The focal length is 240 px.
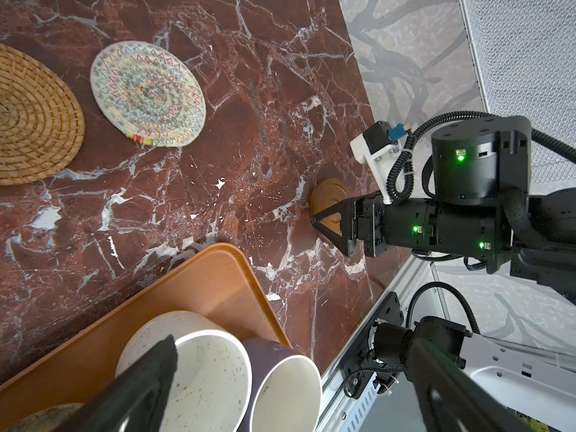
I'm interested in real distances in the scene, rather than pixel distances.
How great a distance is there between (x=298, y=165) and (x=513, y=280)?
0.56m

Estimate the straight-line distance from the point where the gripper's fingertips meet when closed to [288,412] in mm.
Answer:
222

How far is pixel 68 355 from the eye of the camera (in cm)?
20.5

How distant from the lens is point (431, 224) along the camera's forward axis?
0.25 m

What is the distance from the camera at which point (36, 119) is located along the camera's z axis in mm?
205

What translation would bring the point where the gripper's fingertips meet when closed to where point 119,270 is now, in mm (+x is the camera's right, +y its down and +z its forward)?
(-161, -2, 140)

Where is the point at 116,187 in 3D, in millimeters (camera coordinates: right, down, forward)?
(-167, -26, 238)

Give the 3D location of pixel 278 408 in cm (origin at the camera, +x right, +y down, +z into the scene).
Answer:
(-1.0, 19.6, 26.6)

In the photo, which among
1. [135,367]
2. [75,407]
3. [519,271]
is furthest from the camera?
[519,271]

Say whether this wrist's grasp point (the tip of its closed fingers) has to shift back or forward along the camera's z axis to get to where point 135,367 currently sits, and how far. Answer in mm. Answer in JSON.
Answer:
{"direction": "back", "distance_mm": 17}

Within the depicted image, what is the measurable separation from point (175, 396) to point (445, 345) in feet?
1.14

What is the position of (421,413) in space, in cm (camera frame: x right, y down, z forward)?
(4.7, 6.5, 8.5)

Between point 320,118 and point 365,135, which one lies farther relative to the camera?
point 320,118

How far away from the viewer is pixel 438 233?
248 mm

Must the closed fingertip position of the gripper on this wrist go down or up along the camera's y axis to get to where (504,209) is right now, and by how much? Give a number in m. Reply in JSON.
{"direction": "up", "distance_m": 0.056}

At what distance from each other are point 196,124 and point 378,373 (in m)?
0.50

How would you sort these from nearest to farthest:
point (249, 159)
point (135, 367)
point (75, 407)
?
point (135, 367)
point (75, 407)
point (249, 159)

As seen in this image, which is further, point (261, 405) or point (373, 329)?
point (373, 329)

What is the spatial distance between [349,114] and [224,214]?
32.9 cm

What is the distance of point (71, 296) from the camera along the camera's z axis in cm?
21.2

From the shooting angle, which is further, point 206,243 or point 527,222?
point 206,243

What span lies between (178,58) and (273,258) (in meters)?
0.26

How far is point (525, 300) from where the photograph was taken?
541mm

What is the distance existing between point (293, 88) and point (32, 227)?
354 mm

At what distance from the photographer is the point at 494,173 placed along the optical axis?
0.20m

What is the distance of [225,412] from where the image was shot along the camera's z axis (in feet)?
0.67

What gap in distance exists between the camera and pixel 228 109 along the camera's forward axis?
31.8cm
